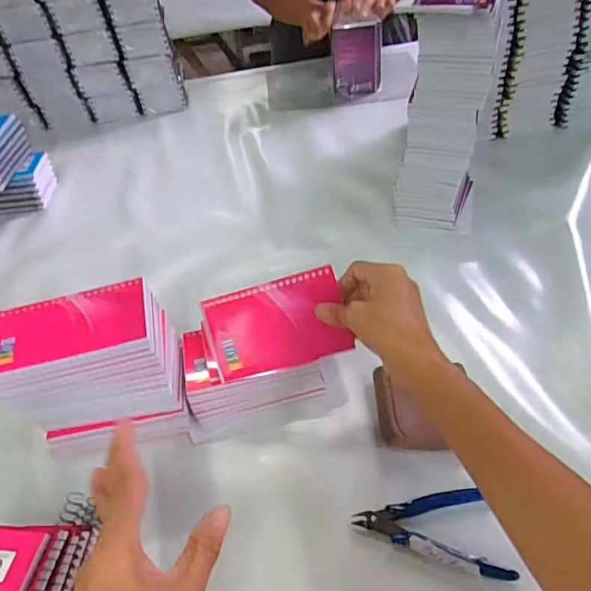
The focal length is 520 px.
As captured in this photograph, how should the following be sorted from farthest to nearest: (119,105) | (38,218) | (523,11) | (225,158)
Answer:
(119,105) > (225,158) > (38,218) > (523,11)

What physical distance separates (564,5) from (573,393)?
0.594 m

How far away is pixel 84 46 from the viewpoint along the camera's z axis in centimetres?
102.3

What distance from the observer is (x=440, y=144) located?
0.654m

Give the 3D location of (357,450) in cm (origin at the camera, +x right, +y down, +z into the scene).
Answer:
(5.7, 14.2, 48.0)

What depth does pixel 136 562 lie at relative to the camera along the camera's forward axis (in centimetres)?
26.5

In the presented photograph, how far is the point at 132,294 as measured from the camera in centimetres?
47.2

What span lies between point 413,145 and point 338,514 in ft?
1.476

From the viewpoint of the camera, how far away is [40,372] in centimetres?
42.8

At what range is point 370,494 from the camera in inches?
17.59

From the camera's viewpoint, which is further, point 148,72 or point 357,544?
point 148,72

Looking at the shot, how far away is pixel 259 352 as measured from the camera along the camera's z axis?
48.6 centimetres

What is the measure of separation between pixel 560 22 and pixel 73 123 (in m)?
0.923

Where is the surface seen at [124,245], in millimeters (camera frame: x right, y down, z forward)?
(-251, -74, 769)

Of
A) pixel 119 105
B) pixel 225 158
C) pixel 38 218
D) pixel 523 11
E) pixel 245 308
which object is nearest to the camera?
pixel 245 308

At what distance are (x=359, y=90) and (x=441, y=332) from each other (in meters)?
0.677

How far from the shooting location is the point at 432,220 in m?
0.715

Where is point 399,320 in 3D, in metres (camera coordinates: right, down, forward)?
(0.079, 0.019, 0.399)

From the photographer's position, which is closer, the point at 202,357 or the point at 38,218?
the point at 202,357

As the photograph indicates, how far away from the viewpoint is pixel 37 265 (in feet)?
2.450

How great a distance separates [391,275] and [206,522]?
0.235 m

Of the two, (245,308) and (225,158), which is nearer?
(245,308)

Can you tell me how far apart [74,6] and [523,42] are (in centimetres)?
79.9
